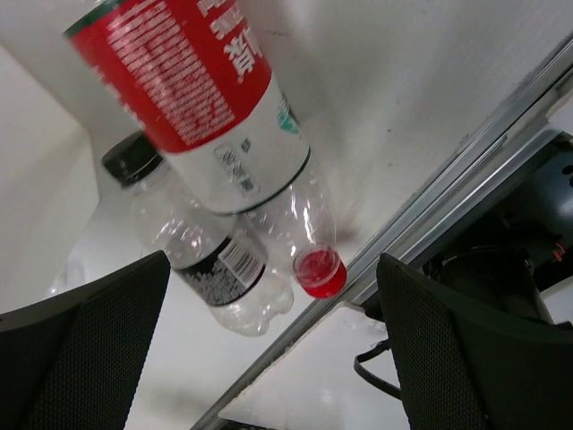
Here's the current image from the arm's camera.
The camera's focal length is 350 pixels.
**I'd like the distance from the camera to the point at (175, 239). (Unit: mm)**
200

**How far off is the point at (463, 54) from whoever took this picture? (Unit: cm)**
16.2

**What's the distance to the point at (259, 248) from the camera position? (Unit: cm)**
21.7

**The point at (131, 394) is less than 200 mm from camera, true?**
yep

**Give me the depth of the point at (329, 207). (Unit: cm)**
23.7

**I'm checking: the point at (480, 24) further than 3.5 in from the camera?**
yep

